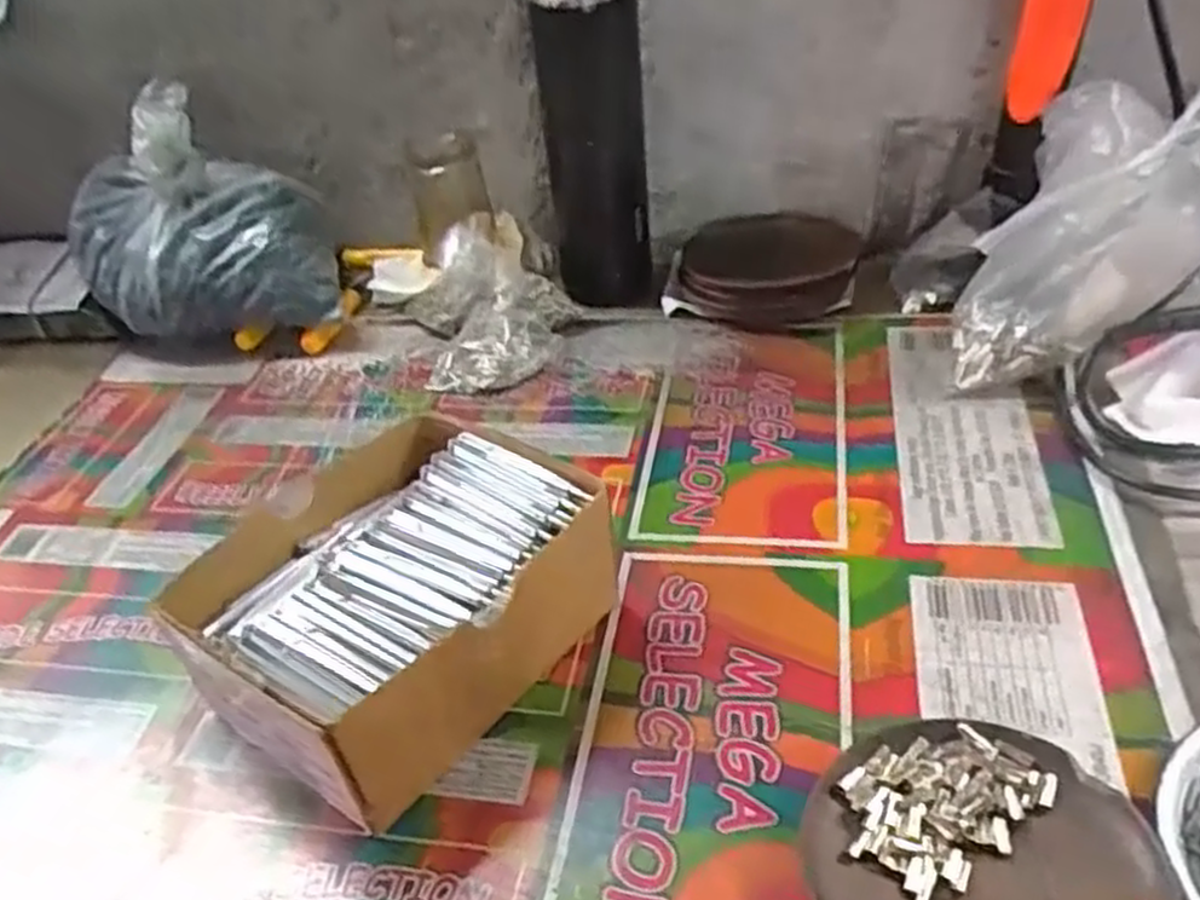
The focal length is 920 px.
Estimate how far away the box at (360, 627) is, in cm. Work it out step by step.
Edges: (266, 757), (570, 465)
Actual size ≈ 18.3 cm
Size in the image = √((570 − 266)² + (757 − 465)²) = 422 px
Distance from the camera = focal length × actual size / size in the image = 920 × 18.3 / 422 = 39.9 cm
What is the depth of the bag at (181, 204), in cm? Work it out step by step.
Edges: (68, 243), (334, 243)
Actual size ≈ 18.1 cm
Size in the image = 334 − 68 = 266 px
Distance from the camera = focal length × actual size / size in the image = 920 × 18.1 / 266 = 62.6 cm
